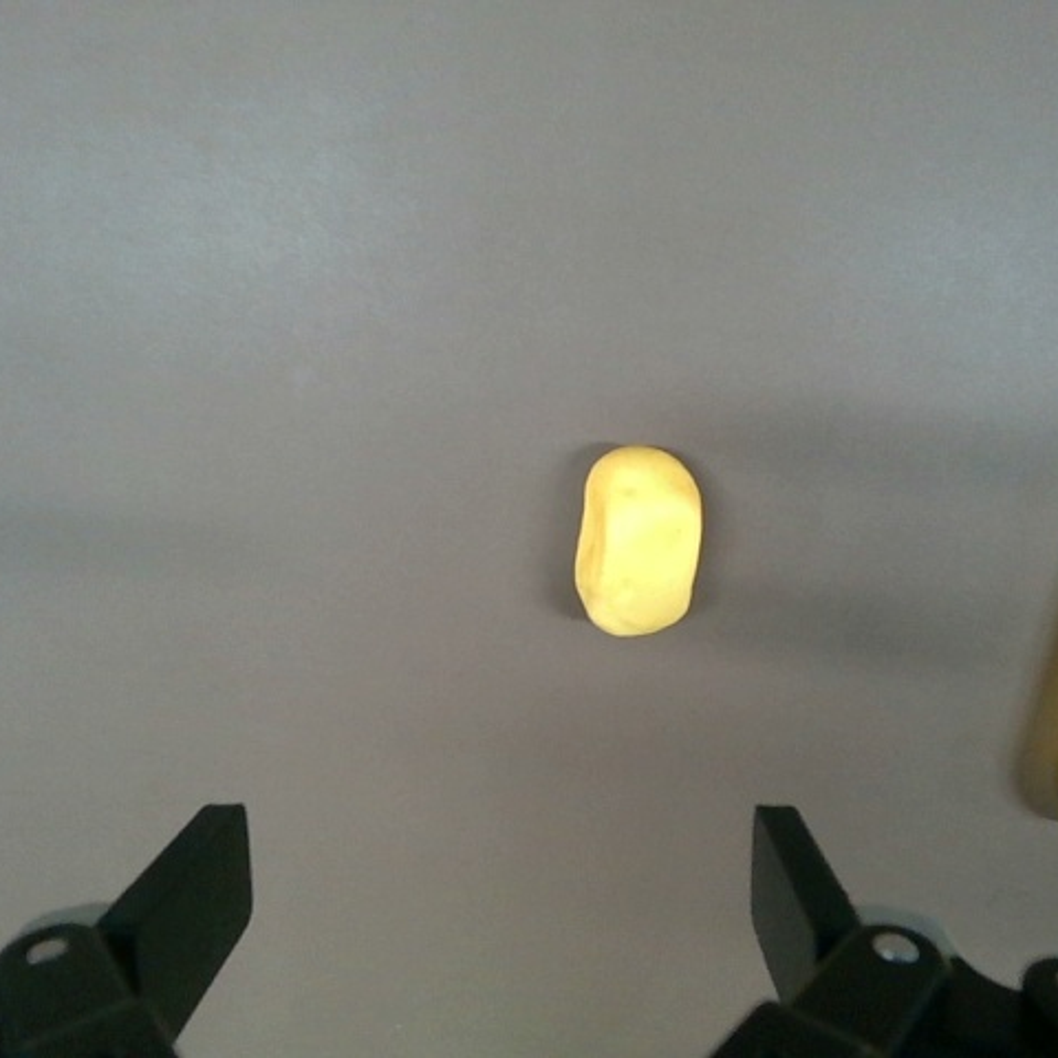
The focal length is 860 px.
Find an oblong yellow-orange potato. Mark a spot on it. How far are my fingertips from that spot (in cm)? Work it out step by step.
Where the fingertips would meet: pixel (501, 861), depth ≈ 16.4 cm
Oblong yellow-orange potato: pixel (640, 538), depth ≈ 39.5 cm
Forward = object depth - fingertip depth = 39.5 - 16.4 = 23.1 cm
Right of the fingertips ≈ 4.9 cm
Down from the fingertips ≈ -6.2 cm
Straight-line distance = √(forward² + right² + down²) = √(23.1² + 4.9² + (-6.2)²) = 24.4 cm
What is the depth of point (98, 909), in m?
0.501
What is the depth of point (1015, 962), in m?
0.505
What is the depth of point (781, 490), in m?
0.437
